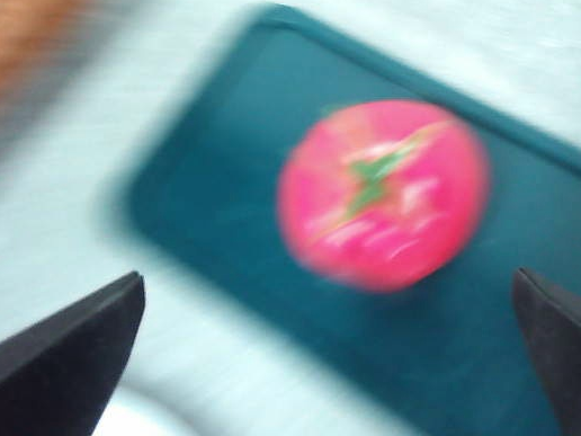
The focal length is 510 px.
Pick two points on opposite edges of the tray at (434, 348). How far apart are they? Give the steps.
True size ≈ 14.8 cm
Opposite edges: (339, 371), (474, 101)
Size in pixels = √((474 - 339)² + (371 - 101)²) = 302 px
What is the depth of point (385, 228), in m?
0.19
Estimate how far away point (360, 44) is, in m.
0.28
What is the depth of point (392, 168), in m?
0.19
